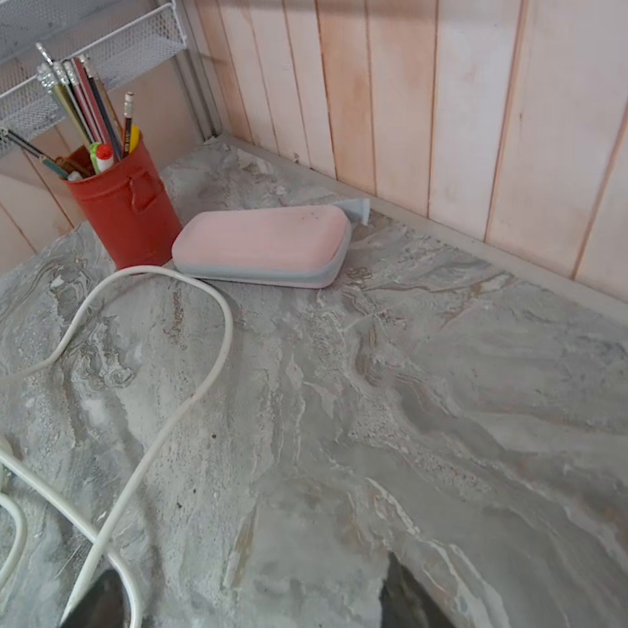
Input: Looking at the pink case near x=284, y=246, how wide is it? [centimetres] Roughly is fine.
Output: 7 centimetres.
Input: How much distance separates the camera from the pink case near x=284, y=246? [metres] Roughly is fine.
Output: 0.39 metres.
